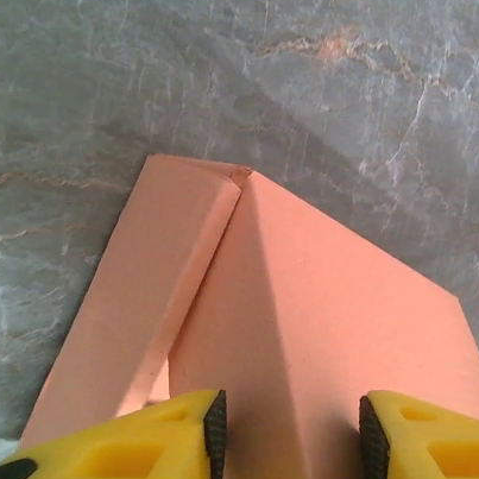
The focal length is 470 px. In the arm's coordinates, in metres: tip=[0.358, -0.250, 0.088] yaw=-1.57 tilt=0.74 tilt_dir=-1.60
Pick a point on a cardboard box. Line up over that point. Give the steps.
Cardboard box: pixel (270, 304)
Going straight down, the gripper lands at: (292, 413)
Error right in the picture: about 0.005 m (measured parallel to the ground, though from here the point appears left of the landing spot)
Error up in the picture: about 0.017 m
Picture right, in the arm's axes = (cos(yaw), sin(yaw)) = (cos(-1.57), sin(-1.57)) = (0.001, -1.000)
Picture up, in the arm's axes = (-sin(yaw), cos(yaw)) = (1.000, 0.001)
Move = error right * picture right + error up * picture up = 0.005 * (0.001, -1.000) + 0.017 * (1.000, 0.001) = (0.017, -0.005) m
Target = tip + move = (0.358, -0.250) + (0.017, -0.005) = (0.375, -0.255) m
Distance to move = sqrt(0.017^2 + (-0.005)^2) = 0.018 m
Lined up already (within 0.02 m)? 0.018 < 0.02, so yes
